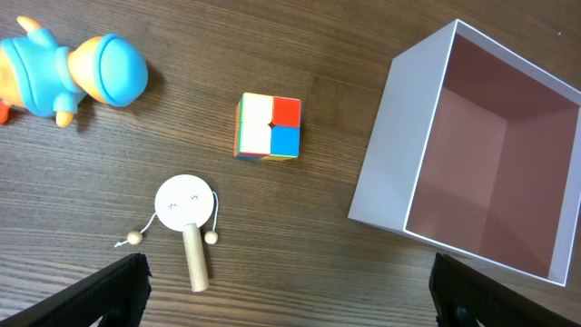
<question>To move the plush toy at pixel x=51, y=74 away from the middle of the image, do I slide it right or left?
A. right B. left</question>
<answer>B</answer>
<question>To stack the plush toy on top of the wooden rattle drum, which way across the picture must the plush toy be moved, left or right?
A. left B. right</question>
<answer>B</answer>
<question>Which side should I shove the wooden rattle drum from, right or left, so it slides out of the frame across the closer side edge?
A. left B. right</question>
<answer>B</answer>
